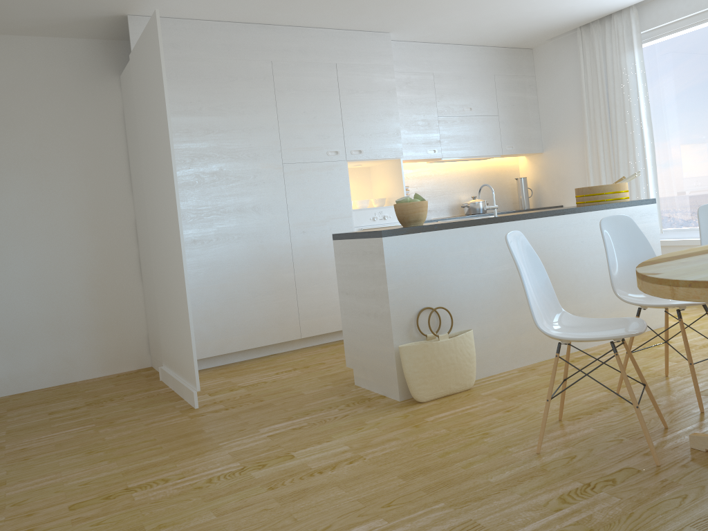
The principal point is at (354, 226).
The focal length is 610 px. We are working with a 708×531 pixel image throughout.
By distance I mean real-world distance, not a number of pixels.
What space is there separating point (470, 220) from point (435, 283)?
0.46m

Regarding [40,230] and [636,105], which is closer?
[40,230]

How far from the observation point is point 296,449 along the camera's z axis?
2812 millimetres

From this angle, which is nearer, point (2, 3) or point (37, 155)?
point (2, 3)

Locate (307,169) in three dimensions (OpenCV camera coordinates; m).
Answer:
(-0.39, -0.48, 5.15)

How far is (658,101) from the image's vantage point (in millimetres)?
5633

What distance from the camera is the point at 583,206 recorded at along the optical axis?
4296 mm

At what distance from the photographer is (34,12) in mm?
4268

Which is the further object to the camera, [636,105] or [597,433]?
[636,105]

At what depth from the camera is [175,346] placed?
406 centimetres

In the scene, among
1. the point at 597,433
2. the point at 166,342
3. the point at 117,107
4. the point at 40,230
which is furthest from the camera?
the point at 117,107

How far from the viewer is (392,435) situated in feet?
9.40

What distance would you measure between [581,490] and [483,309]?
162 cm

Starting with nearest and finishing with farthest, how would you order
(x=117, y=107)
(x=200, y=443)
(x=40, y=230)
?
(x=200, y=443), (x=40, y=230), (x=117, y=107)

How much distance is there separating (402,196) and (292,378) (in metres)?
2.18

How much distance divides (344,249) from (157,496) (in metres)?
1.77

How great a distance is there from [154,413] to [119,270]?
1664mm

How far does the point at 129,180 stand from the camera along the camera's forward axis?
16.5ft

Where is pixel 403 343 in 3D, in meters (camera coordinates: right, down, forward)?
(0.27, 0.65, 3.40)

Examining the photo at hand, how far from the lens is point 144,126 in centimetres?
425

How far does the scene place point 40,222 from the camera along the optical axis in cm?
470

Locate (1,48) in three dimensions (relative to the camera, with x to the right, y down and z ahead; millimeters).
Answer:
(-2665, -1347, 4628)

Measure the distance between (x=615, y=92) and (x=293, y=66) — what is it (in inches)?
121
